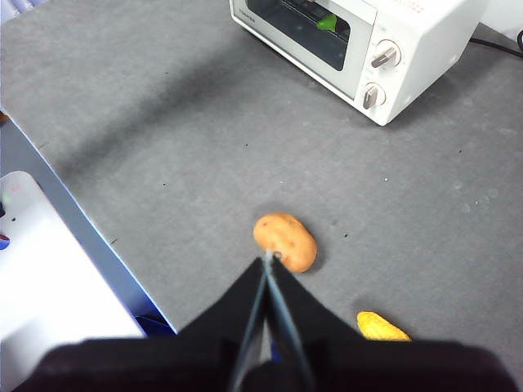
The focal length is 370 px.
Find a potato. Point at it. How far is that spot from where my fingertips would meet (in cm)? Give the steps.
Where the fingertips would meet: at (267, 265), depth ≈ 13.4 cm
Potato: at (279, 232), depth ≈ 47.2 cm
Forward = object depth - fingertip depth = 47.2 - 13.4 = 33.8 cm
Right of the fingertips ≈ 1.4 cm
Down from the fingertips ≈ 2.2 cm
Distance = sqrt(forward^2 + right^2 + down^2) = sqrt(33.8^2 + 1.4^2 + 2.2^2) = 33.9 cm
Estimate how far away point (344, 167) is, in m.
0.575
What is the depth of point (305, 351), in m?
0.073
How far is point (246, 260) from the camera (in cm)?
50.8
